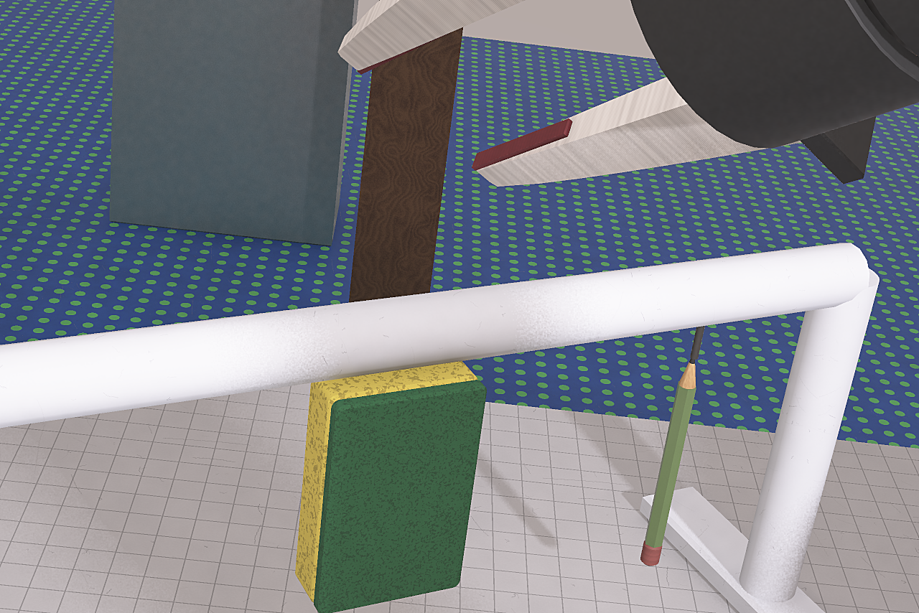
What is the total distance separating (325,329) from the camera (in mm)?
523

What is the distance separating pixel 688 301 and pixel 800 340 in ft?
0.28

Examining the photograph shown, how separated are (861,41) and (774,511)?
1.444 feet

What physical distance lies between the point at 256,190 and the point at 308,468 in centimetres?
259.0

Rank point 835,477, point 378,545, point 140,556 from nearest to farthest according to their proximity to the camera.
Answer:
point 378,545 < point 140,556 < point 835,477

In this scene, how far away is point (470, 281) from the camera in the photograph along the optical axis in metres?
3.10

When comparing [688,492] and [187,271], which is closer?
[688,492]

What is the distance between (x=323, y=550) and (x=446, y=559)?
5.1 centimetres

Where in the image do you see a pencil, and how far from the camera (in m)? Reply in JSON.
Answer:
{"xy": [669, 466], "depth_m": 0.641}

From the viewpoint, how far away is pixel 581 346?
2.91 metres

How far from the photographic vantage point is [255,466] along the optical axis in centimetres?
76.8

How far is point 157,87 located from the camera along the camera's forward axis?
3009 millimetres

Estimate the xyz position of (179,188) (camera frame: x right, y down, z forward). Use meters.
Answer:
(-0.552, -0.232, 3.103)

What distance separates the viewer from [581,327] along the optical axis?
0.57 meters

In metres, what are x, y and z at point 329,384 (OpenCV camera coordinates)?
(-0.044, 0.026, 0.535)

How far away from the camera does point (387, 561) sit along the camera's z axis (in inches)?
22.19

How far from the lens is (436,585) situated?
0.58 m

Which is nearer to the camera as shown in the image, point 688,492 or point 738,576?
point 738,576
